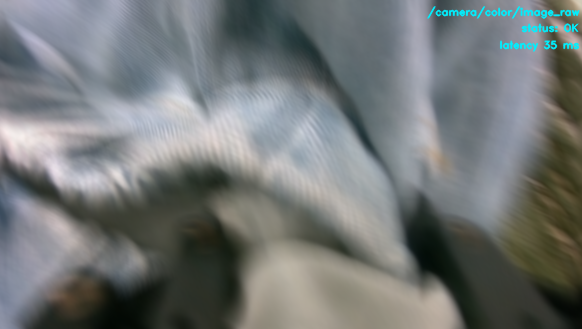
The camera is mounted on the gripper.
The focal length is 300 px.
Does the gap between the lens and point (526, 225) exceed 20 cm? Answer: No.
